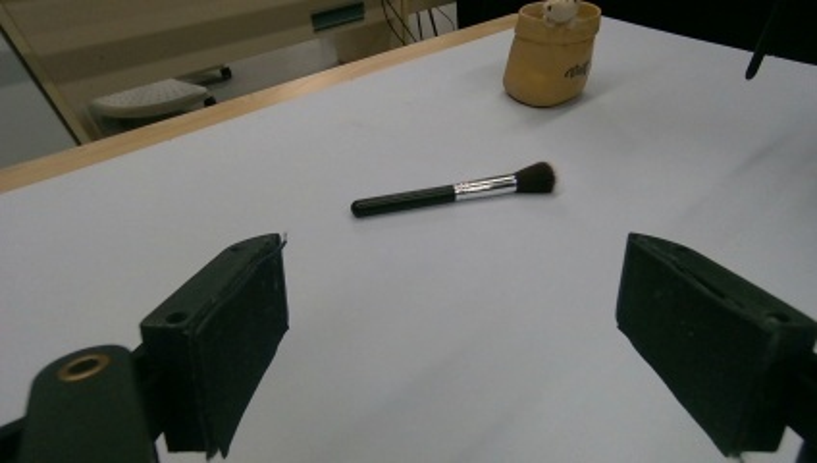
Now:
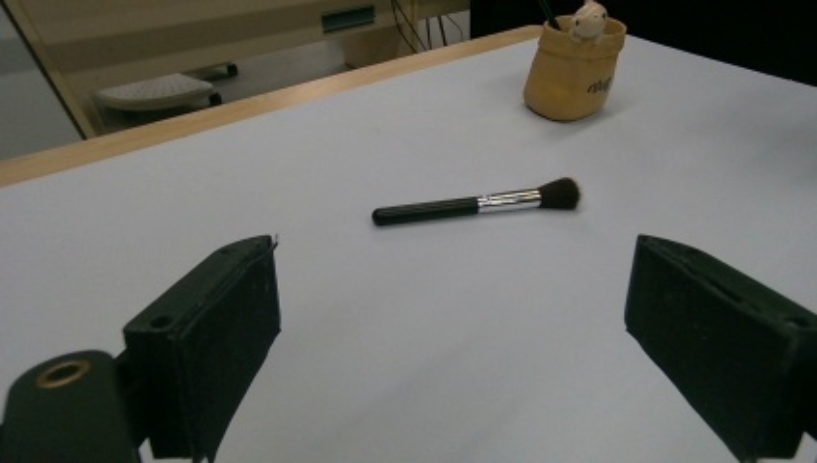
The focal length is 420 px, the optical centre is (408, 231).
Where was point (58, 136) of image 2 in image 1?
[54, 144]
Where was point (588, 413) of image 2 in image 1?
[558, 387]
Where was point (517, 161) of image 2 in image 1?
[496, 148]
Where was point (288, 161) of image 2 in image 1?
[271, 158]
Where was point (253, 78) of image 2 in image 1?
[247, 79]
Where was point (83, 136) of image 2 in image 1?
[79, 143]
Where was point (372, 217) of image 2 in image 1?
[351, 208]
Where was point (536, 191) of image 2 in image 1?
[512, 177]
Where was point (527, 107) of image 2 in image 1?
[507, 94]
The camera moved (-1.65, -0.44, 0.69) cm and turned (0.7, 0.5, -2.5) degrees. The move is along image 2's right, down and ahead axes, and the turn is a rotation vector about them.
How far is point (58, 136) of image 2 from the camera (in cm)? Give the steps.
In image 1: (54, 144)
Lens distortion: small
Corrected for the turn = (54, 144) rotated by (-0.7, -0.5, 2.5) degrees = (53, 133)
Shift in x = 53 - 58 = -5 px, too small to triangulate
Depth by eye: about 115.9 cm
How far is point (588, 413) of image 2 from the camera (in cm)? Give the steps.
In image 1: (558, 387)
Lens distortion: small
Corrected for the turn = (558, 387) rotated by (-0.7, -0.5, 2.5) degrees = (548, 399)
Shift in x = 548 - 588 = -40 px
Pixels from centre = 548 - 408 = 140 px
Depth = (focal length * move right - pixels from centre * move ahead) / shift = (420 * (-1.65) - 140 * 0.69) / (-40) = (-693 - 96.6) / (-40) = -789.6 / (-40) = 19.7 cm
